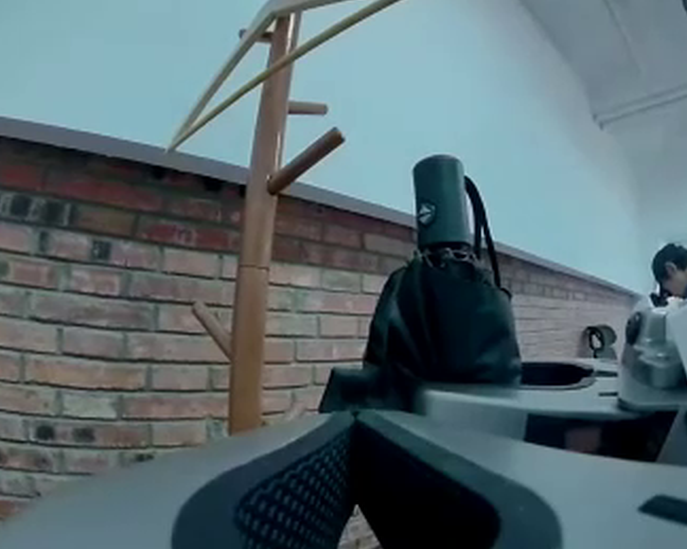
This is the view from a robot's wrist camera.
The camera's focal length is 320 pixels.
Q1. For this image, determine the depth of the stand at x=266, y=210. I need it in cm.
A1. 31 cm

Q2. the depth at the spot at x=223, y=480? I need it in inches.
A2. 3 in

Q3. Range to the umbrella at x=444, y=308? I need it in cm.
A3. 16 cm

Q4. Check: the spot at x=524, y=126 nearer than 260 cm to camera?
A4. yes

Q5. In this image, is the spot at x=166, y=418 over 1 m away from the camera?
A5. no

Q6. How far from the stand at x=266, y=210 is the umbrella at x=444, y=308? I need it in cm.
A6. 21 cm

